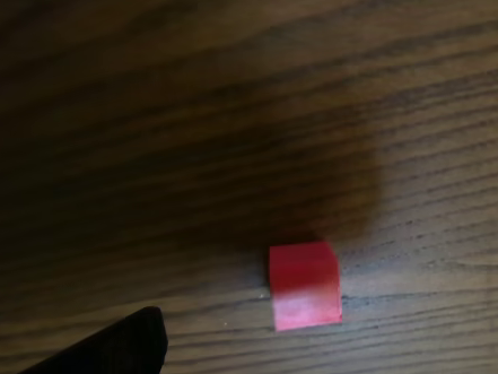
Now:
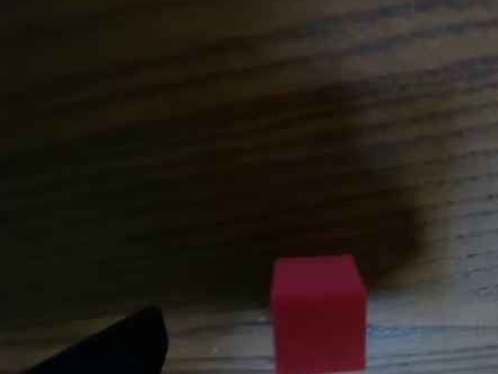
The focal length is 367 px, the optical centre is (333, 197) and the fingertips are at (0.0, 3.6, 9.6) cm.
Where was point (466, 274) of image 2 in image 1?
[417, 251]
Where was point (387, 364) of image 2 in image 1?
[362, 328]
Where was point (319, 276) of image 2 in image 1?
[303, 254]
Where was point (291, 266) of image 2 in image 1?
[282, 251]
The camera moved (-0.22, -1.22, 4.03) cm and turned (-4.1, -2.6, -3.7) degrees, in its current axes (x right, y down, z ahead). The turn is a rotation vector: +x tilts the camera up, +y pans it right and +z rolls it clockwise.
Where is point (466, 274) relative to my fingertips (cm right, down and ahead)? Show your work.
Same point in image 1: (417, 251)
Lens distortion: small
Corrected for the turn = (417, 251) rotated by (4.1, 2.6, 3.7) degrees = (431, 231)
Parallax in y = 231 - 274 = -43 px
Pixels from centre = 231 - 197 = 34 px
Depth = (focal length * move down - pixels from centre * move ahead) / parallax = (367 * (-1.22) - 34 * 4.03) / (-43) = (-447.74 - 137.02) / (-43) = -584.76 / (-43) = 13.6 cm
Right of the camera = (x - centre x) * depth / focal length = (466 - 333) * 13.6 / 367 = 4.9 cm
Down from the camera = (y - centre y) * depth / focal length = (274 - 197) * 13.6 / 367 = 2.9 cm
Offset = (right, down, depth) - fingertips = (4.9, 2.9, 13.6) - (0.0, 3.6, 9.6) = (4.9, -0.7, 4.0) cm
If I closed now, would that point be between the fingertips? no
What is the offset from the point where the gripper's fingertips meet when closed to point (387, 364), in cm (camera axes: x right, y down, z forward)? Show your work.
Same point in image 1: (362, 328)
Lens distortion: small
Corrected for the turn = (362, 328) rotated by (4.1, 2.6, 3.7) degrees = (370, 302)
Parallax in y = 302 - 364 = -62 px
Pixels from centre = 302 - 197 = 105 px
Depth = (focal length * move down - pixels from centre * move ahead) / parallax = (367 * (-1.22) - 105 * 4.03) / (-62) = (-447.74 - 423.15) / (-62) = -870.89 / (-62) = 14.0 cm
Right of the camera = (x - centre x) * depth / focal length = (387 - 333) * 14.0 / 367 = 2.1 cm
Down from the camera = (y - centre y) * depth / focal length = (364 - 197) * 14.0 / 367 = 6.4 cm
Offset = (right, down, depth) - fingertips = (2.1, 6.4, 14.0) - (0.0, 3.6, 9.6) = (2.1, 2.8, 4.4) cm
If I closed now, would that point be between the fingertips? no
